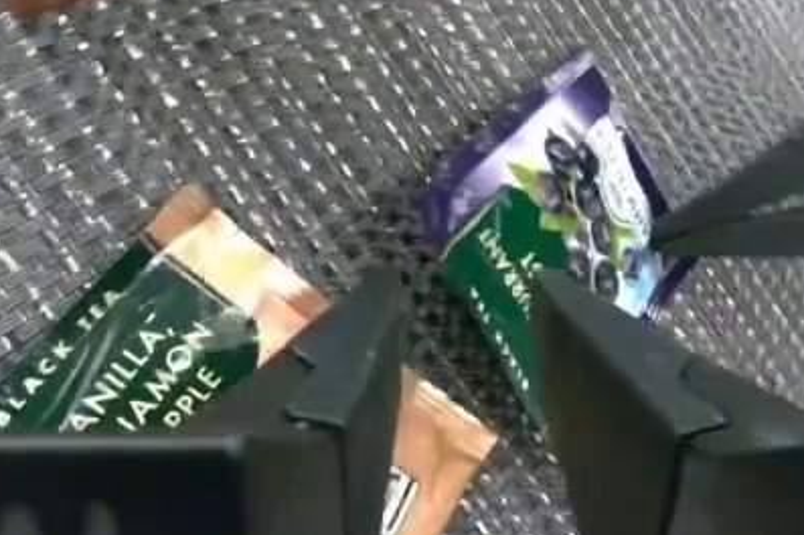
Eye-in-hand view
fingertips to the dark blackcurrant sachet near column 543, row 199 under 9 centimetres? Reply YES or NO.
YES.
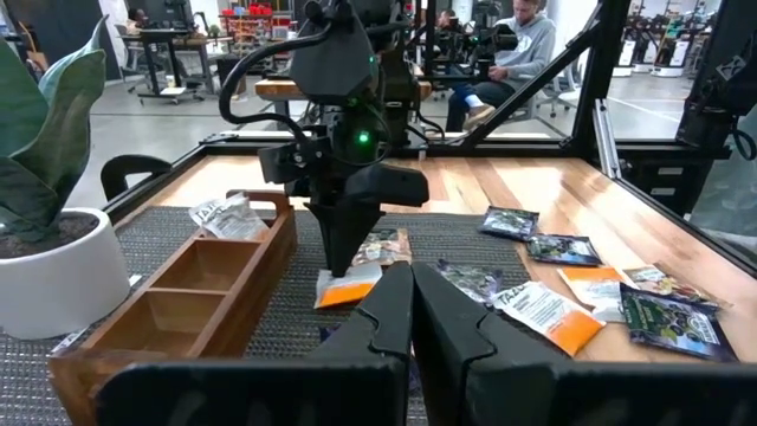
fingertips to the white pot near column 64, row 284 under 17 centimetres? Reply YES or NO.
NO.
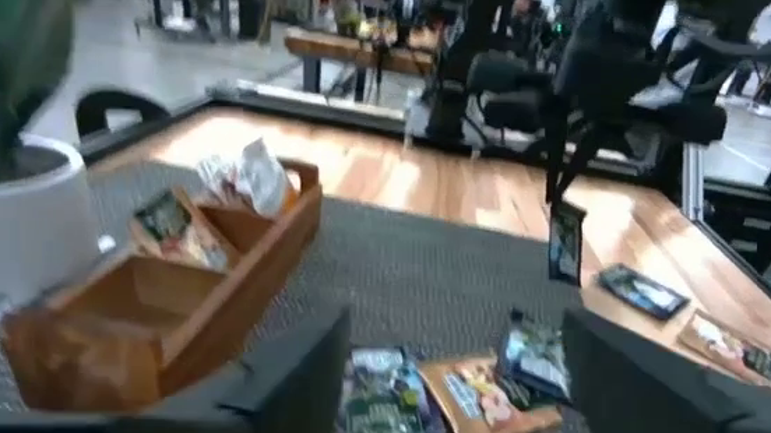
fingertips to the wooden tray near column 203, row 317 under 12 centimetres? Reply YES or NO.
NO.
